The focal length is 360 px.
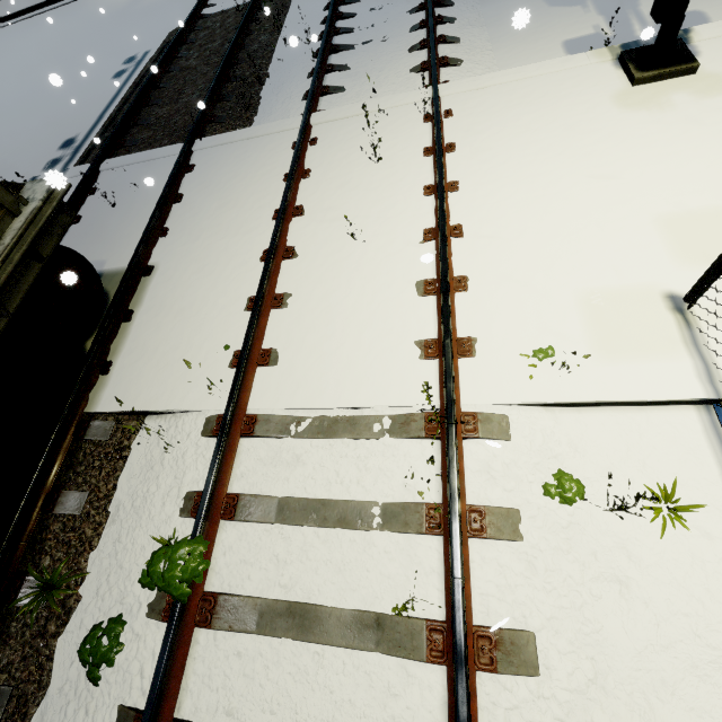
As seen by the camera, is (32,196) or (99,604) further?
(32,196)

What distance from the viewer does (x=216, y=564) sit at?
3059 millimetres

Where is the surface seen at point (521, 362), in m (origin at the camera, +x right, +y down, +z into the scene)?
(1.44, 0.02, 3.23)

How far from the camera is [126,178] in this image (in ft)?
21.8

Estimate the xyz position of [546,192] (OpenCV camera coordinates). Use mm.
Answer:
(2104, -1913, 4094)

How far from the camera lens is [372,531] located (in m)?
2.90

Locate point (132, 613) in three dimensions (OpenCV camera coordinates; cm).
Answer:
(-193, 213, 305)

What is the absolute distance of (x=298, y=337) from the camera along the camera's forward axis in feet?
12.9

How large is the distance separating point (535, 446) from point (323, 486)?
1828mm

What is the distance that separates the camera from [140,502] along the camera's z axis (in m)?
3.58

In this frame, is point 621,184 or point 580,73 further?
point 580,73

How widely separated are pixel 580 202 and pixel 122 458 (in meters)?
5.69

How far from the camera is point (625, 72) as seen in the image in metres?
4.76

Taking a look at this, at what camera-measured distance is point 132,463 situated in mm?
3855

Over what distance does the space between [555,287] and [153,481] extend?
4.42 metres

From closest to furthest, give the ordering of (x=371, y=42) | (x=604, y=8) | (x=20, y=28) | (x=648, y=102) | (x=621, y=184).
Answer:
(x=621, y=184) → (x=648, y=102) → (x=604, y=8) → (x=371, y=42) → (x=20, y=28)

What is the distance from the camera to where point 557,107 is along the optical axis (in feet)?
15.6

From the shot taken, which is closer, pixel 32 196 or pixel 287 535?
pixel 287 535

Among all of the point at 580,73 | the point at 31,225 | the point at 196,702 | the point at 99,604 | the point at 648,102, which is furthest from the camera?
the point at 580,73

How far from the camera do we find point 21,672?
308 cm

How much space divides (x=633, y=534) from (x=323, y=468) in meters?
2.40

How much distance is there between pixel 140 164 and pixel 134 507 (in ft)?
20.9

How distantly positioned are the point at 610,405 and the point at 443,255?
2.06 metres
